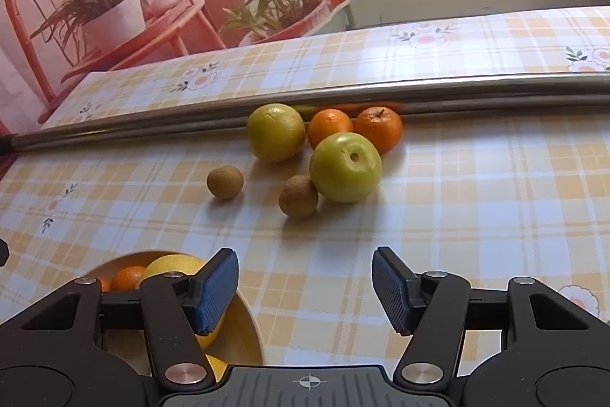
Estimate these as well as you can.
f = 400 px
- How wide must the gripper open to fit around the green apple? Use a full sentence.
- To grasp the green apple, the gripper must open about 0.047 meters.
- Tell me the distance from the viewpoint to the yellow-green fruit. Use a full sentence.
- The estimated depth of the yellow-green fruit from the camera is 0.304 meters.
- Roughly how far is the bowl at (246, 329) from the green apple at (346, 166) in the actual scene? Use a full sentence.
- In the real scene, the bowl and the green apple are separated by 0.116 meters, point to point.
